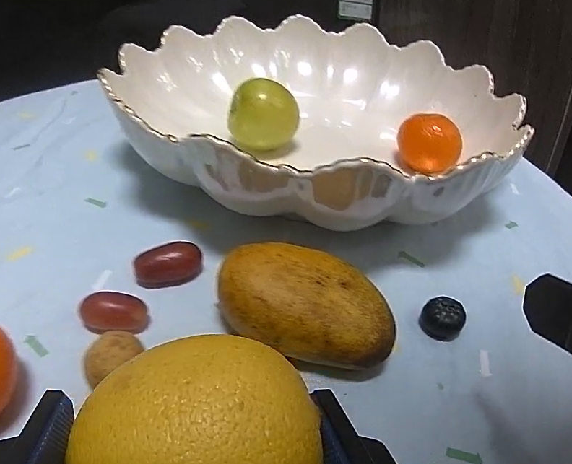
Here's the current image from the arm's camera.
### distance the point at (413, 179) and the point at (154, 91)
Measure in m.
0.204 m

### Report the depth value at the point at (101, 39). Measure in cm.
55.5 cm

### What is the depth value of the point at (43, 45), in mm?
555 mm

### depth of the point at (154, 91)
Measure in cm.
30.2 cm

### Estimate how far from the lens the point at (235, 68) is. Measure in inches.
14.4 in

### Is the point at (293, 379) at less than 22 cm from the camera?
Yes

